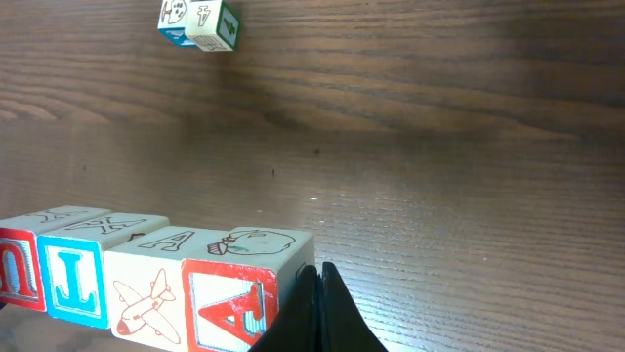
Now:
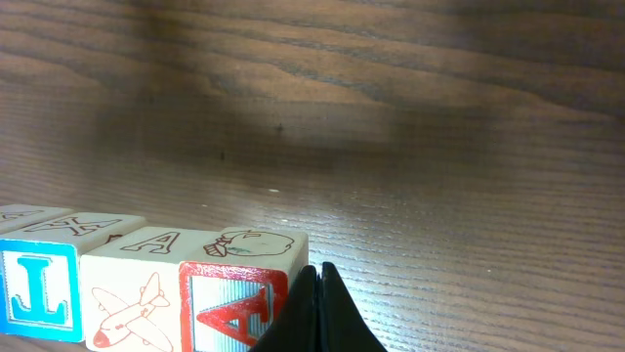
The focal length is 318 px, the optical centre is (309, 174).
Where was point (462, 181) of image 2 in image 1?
[460, 188]
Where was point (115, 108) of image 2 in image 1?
[192, 138]
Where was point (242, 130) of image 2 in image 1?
[288, 153]
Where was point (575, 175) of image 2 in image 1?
[551, 182]
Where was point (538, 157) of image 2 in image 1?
[520, 168]
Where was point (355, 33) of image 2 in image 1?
[374, 78]
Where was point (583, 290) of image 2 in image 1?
[562, 274]
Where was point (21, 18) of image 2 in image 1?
[126, 75]
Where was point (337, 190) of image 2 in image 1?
[362, 197]
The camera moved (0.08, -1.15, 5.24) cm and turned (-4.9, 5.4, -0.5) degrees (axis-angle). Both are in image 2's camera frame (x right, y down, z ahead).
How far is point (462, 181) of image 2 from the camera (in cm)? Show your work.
Match in image 1: (460, 188)
Lens distortion: small
Without the rotation = (460, 188) rotated by (4.9, -5.4, 0.5) degrees = (425, 162)
Disparity in x = 425 - 462 = -37 px
Pixels from centre = 425 - 309 = 116 px
Depth = (focal length × move right - pixels from centre × move ahead) / disparity = (318 × 0.08 - 116 × 5.24) / (-37) = (25.44 - 607.84) / (-37) = -582.4 / (-37) = 15.7 cm
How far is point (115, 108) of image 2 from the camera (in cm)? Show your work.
Match in image 1: (192, 138)
Lens distortion: small
Without the rotation = (192, 138) rotated by (4.9, -5.4, 0.5) degrees = (155, 107)
Disparity in x = 155 - 115 = 40 px
Pixels from centre = 155 - 309 = -154 px
Depth = (focal length × move right - pixels from centre × move ahead) / disparity = (318 × 0.08 - (-154) × 5.24) / 40 = (25.44 - (-806.96)) / 40 = 832.4 / 40 = 20.8 cm
